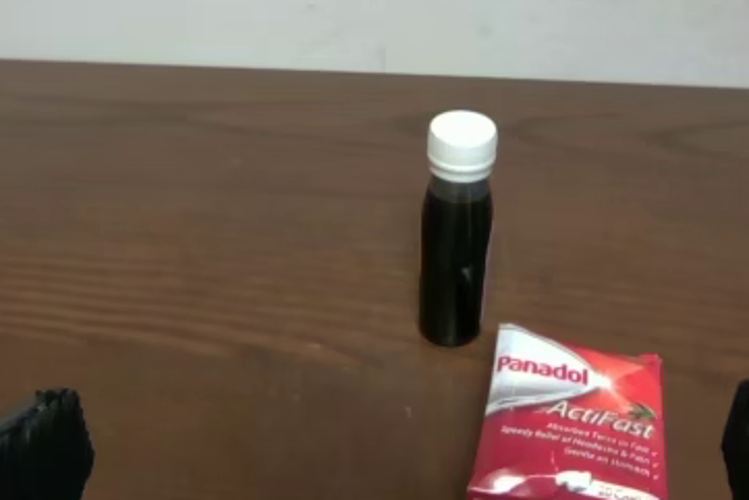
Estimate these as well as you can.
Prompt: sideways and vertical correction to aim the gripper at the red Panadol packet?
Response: 62 mm to the right; 125 mm down

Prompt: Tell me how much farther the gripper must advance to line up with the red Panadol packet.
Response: 91 mm

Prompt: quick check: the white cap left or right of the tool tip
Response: right

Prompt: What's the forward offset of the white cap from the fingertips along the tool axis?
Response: 196 mm

